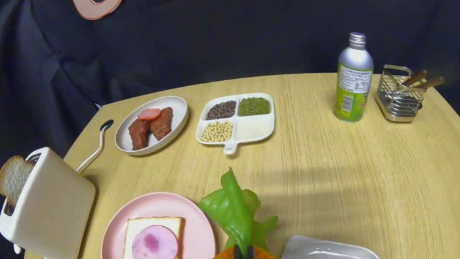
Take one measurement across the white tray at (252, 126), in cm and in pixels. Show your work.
Real span ~ 16.5 cm
Edge pixels: (197, 128), (274, 120)
Span in pixels = sqrt((274 - 197)**2 + (128 - 120)**2) = 77 px
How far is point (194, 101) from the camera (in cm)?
55.5
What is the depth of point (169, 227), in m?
0.293
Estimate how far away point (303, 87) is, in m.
0.496
